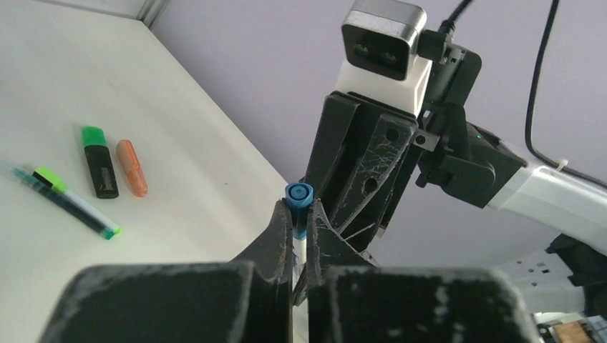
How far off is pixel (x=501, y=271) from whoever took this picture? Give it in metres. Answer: 0.401
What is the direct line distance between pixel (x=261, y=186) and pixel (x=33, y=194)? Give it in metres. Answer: 0.367
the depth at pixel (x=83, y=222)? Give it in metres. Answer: 0.334
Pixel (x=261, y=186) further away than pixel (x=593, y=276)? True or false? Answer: True.
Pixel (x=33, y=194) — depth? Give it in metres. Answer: 0.317
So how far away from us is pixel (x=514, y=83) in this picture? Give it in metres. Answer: 0.579
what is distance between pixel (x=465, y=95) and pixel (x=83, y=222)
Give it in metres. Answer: 0.404
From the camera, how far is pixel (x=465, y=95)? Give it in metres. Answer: 0.255
